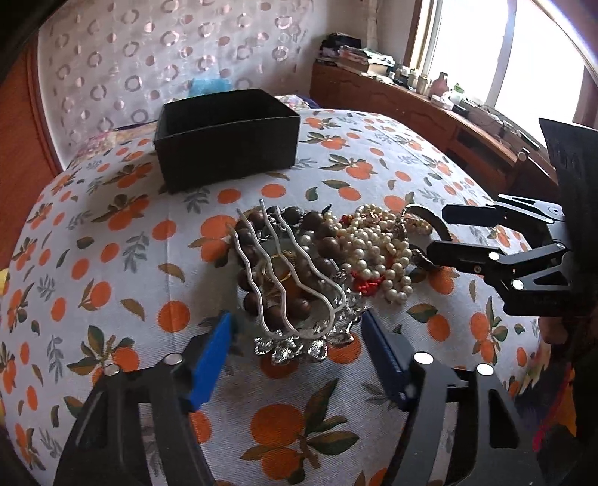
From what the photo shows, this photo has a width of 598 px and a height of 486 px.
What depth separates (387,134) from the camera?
326 mm

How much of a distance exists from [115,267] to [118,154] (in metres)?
0.213

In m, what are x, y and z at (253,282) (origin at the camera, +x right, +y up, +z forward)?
(-0.024, -0.015, 0.120)

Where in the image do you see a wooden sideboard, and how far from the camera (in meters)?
[430, 112], 0.978 meters

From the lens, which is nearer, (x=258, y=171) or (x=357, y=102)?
(x=258, y=171)

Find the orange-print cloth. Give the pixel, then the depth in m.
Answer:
(111,261), 0.133 m

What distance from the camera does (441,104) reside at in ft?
3.058

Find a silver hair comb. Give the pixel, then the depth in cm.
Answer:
[283,296], 11.6 cm

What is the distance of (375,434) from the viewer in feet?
0.298

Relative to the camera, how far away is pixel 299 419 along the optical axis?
0.095m

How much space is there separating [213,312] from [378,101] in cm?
169.8

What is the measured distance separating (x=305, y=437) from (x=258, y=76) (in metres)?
2.218

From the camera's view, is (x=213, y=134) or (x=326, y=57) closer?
(x=213, y=134)

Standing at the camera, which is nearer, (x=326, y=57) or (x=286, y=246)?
(x=286, y=246)

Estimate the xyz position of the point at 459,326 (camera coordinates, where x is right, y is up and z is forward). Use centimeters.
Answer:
(11.9, -5.3, 13.5)

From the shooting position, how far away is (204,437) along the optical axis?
82mm

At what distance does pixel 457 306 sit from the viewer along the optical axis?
0.475ft

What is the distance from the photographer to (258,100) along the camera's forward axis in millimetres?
244

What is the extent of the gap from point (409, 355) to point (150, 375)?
0.318 feet

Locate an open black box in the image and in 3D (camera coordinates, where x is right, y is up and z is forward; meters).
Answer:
[228, 146], at (-0.059, 0.090, 0.171)

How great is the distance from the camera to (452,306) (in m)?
0.144
